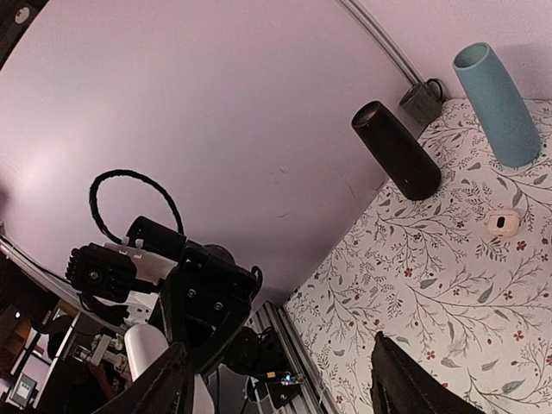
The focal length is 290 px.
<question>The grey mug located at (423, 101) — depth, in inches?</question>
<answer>around 26.0 in</answer>
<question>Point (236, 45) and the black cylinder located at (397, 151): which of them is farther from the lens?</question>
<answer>point (236, 45)</answer>
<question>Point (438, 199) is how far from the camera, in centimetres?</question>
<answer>around 52.1 cm</answer>
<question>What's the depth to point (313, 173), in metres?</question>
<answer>around 0.718 m</answer>
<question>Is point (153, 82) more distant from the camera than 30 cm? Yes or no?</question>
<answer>yes</answer>
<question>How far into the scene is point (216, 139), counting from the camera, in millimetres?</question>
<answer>around 637 mm</answer>
